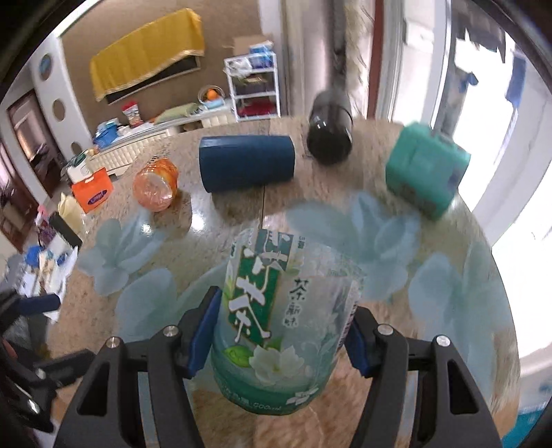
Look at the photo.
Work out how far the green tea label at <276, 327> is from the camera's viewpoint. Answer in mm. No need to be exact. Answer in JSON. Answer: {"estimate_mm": 70}
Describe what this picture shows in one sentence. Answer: A black two-fingered gripper holds a translucent, floral-patterned packet with a green label above a brown tabletop, with several cylindrical objects further back in a cluttered room.
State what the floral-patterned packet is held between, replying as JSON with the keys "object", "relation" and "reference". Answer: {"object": "floral-patterned packet", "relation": "between", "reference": "two black gripper fingers"}
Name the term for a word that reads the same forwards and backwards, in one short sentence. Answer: A word that reads the same forwards and backwards is called a palindrome.
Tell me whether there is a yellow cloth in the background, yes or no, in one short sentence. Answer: Yes, there is a yellow cloth in the background.
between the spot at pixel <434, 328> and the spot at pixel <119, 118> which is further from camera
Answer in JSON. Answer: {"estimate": "spot at pixel <119, 118>"}
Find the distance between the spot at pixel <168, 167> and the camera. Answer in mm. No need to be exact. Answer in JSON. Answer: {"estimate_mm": 252}
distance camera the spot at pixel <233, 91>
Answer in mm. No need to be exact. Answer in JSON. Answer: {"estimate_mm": 1186}
